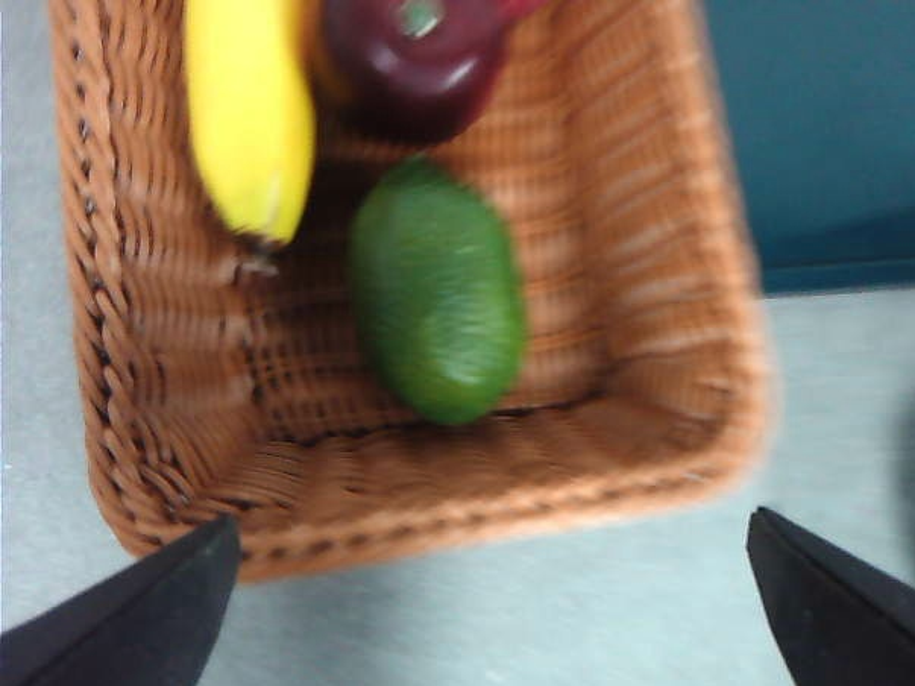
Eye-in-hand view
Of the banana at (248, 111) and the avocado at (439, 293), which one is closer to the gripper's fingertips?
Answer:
avocado
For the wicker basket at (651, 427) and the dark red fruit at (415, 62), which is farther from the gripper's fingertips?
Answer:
dark red fruit
